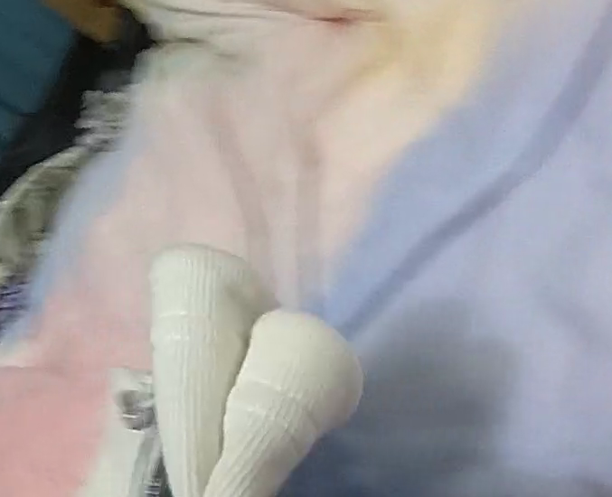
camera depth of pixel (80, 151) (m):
1.140
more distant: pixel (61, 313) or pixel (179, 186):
pixel (61, 313)
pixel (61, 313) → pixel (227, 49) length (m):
0.233
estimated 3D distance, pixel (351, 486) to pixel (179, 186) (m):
0.238
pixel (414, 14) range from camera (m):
0.319
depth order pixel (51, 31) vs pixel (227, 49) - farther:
pixel (51, 31)
